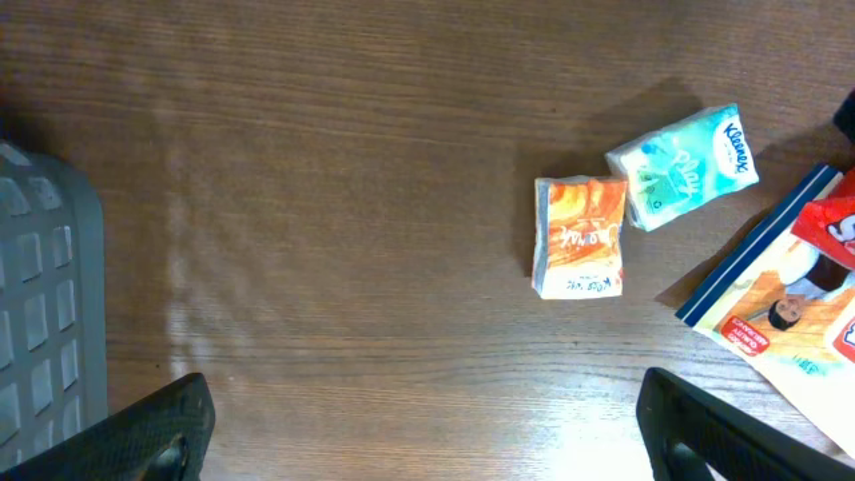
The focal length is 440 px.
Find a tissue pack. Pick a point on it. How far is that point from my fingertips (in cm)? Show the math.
Where the fingertips would meet: at (424, 395), depth ≈ 9.5 cm
Tissue pack: at (687, 165), depth ≈ 25.8 cm
Ahead = object depth - fingertip depth = 25.8 - 9.5 = 16.3 cm
Right of the fingertips ≈ 15.6 cm
Down from the fingertips ≈ -8.0 cm
Straight-line distance = √(ahead² + right² + down²) = √(16.3² + 15.6² + (-8.0)²) = 23.9 cm
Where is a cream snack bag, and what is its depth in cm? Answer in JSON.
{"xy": [770, 305], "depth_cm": 27.8}
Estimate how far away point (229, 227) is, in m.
0.286
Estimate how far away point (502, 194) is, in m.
0.288
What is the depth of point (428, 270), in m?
0.297
